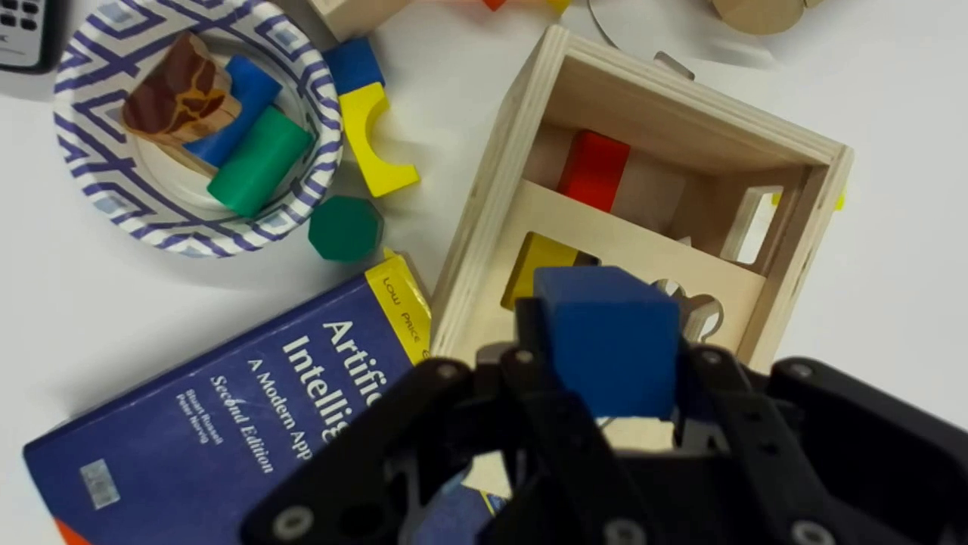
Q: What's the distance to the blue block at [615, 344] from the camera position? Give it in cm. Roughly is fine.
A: Depth: 13cm.
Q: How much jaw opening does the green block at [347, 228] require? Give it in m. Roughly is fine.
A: Best guess: 0.04m.
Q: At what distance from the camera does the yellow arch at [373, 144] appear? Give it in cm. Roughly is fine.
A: Estimated at 34cm.
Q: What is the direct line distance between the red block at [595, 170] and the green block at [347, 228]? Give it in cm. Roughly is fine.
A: Roughly 14cm in a straight line.
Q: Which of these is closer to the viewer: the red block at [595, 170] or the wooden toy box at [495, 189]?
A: The wooden toy box, I think.
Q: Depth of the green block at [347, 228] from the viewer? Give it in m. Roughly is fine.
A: Roughly 0.31m.
